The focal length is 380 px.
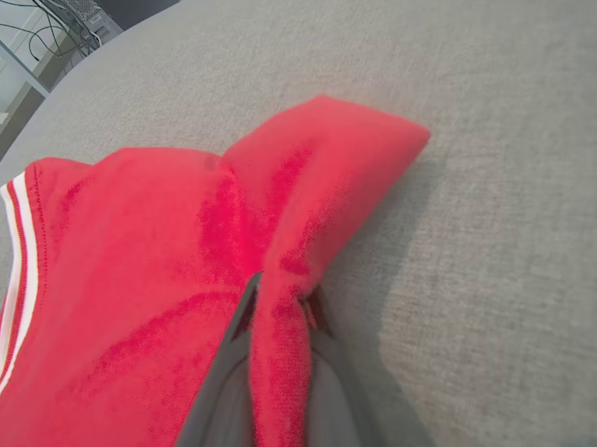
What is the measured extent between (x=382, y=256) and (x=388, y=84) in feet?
0.229

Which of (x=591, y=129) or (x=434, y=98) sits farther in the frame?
(x=434, y=98)

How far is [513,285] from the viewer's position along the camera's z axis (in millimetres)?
91

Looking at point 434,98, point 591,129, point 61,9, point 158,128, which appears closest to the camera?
point 591,129

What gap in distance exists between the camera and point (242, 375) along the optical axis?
69 mm

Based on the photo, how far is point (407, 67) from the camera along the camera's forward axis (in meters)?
0.142

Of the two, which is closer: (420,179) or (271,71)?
(420,179)

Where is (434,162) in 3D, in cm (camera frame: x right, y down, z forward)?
(4.0, -1.8, 11.6)

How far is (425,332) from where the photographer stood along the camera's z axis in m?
0.096

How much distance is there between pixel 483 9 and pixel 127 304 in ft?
0.536

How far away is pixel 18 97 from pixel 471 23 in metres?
1.783

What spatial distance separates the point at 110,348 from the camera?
0.404ft

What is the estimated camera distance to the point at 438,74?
0.435 ft

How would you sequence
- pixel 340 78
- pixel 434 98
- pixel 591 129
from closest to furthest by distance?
pixel 591 129, pixel 434 98, pixel 340 78

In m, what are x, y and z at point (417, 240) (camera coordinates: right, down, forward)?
(0.032, 0.005, 0.107)

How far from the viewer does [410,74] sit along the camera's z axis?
0.459ft

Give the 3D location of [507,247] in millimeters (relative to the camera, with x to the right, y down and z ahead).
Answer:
(50, 6, 95)

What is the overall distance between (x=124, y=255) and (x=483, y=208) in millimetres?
121

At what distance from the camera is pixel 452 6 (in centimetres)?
14.7

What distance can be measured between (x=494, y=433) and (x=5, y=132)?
1791 mm

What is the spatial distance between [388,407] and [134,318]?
0.269ft

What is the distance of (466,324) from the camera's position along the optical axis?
0.092 metres

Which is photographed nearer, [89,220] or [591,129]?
[591,129]
